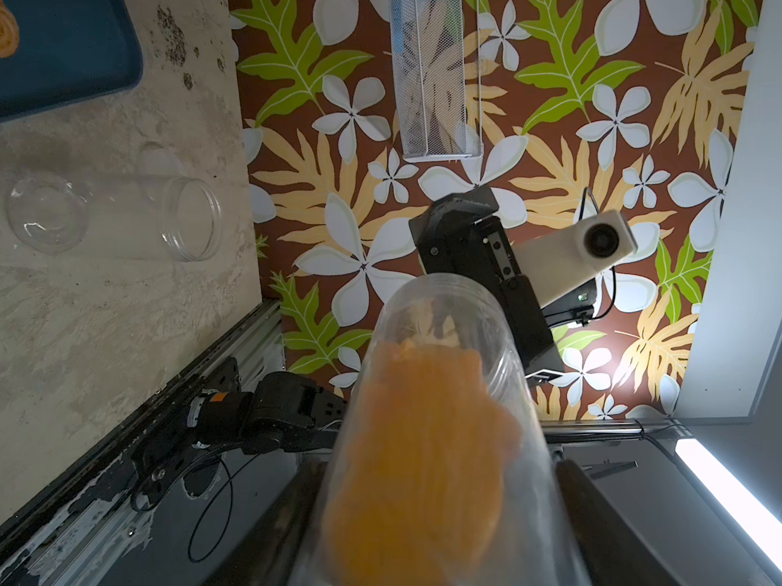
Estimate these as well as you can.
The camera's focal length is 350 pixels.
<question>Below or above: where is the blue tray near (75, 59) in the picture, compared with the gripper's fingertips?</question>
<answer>above</answer>
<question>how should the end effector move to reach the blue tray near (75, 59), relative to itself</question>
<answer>12.2 inches left; 4.3 inches up; 11.2 inches forward</answer>
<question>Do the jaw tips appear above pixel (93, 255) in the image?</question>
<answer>no</answer>
